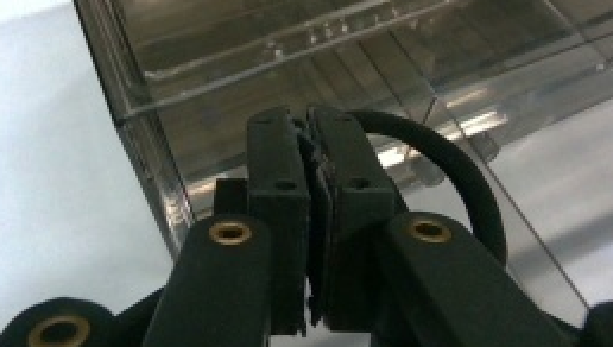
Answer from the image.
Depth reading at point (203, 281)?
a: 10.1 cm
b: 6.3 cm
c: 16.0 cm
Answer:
b
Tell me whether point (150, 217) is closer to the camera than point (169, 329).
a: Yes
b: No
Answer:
b
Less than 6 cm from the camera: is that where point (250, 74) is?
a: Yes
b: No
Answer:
b
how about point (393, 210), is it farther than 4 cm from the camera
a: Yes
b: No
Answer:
a
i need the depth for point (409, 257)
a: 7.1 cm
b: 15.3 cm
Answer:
a
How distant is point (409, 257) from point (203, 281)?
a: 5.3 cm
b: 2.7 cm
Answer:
b
